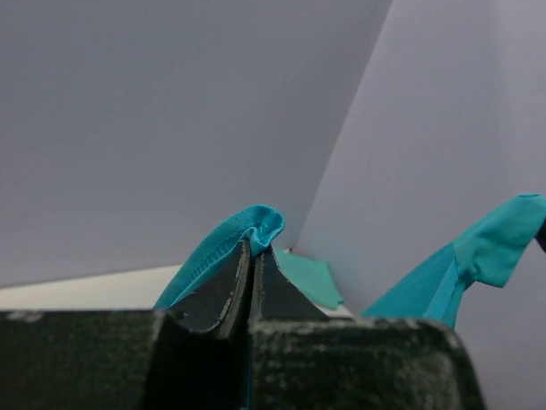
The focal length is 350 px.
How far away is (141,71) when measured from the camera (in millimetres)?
658

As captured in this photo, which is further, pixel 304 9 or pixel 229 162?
pixel 229 162

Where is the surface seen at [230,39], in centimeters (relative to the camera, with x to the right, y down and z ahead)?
(-8.6, -34.0, 72.1)

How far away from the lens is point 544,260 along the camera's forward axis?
72.8 centimetres

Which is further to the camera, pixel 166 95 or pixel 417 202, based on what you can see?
pixel 417 202

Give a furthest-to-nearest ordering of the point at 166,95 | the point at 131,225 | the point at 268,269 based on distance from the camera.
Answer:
the point at 131,225 > the point at 166,95 > the point at 268,269

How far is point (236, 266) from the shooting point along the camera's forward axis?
0.110m

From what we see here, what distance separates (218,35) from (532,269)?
0.816 metres

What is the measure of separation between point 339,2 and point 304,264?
726 millimetres

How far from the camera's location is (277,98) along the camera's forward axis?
87.5 centimetres

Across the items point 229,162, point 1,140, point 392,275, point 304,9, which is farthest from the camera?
point 392,275

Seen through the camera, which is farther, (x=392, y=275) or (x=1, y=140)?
(x=392, y=275)

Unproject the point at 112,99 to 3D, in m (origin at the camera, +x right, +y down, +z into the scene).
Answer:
(-0.302, -0.199, 0.659)

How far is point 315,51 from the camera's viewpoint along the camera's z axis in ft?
2.814

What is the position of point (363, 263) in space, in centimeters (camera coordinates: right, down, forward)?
(27.8, 17.9, 108.4)

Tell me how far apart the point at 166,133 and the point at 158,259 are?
0.367 metres

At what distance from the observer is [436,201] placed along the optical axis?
2.937ft

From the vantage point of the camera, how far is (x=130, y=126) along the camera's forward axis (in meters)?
0.708

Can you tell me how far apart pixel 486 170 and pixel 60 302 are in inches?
38.34

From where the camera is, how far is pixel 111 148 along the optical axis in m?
0.711

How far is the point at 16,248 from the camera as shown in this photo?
721 mm

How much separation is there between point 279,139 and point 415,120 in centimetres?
35.8

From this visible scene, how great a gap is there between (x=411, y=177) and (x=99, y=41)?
0.779 m
